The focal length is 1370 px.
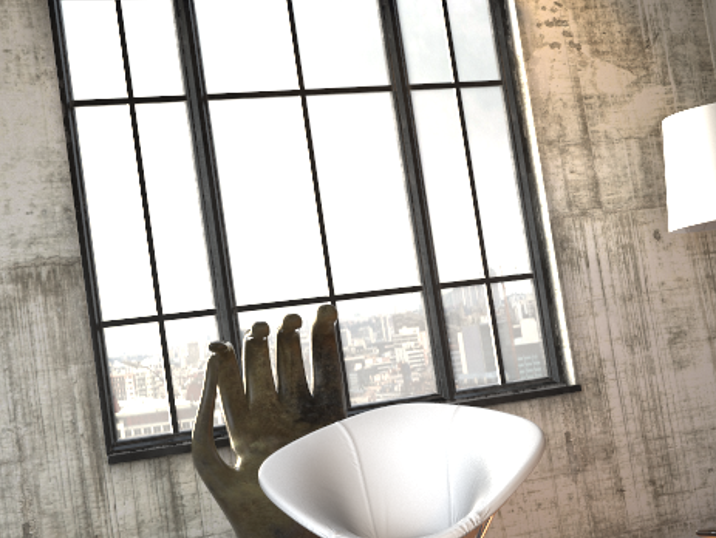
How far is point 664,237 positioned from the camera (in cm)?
752

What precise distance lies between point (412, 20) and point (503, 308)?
5.14 ft

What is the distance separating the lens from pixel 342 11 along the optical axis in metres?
6.98

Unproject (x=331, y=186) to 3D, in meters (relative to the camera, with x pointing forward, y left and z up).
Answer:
(6.82, 0.13, 0.41)

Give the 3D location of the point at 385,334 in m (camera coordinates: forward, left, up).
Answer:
(6.83, -0.14, -0.33)

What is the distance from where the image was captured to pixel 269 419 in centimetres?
591

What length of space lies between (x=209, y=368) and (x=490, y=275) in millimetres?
2025

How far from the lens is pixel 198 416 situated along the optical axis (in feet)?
18.5

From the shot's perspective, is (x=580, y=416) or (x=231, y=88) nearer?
(x=231, y=88)

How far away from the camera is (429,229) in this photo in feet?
23.0

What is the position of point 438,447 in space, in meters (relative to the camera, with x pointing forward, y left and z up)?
(5.30, -0.31, -0.69)

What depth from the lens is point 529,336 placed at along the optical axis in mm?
7195

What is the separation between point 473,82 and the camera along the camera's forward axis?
7257 millimetres

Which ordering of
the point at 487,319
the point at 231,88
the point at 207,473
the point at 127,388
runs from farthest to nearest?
the point at 487,319, the point at 231,88, the point at 127,388, the point at 207,473

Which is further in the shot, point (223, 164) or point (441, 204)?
point (441, 204)

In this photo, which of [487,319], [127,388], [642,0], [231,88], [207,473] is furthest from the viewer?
[642,0]

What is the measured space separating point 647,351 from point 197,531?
8.75ft

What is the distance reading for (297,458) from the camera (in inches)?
204

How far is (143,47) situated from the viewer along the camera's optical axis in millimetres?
6491

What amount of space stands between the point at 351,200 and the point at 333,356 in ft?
3.63

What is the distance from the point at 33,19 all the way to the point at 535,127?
2673 mm

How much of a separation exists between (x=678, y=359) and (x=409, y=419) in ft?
8.41

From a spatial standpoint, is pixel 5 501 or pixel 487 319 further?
pixel 487 319
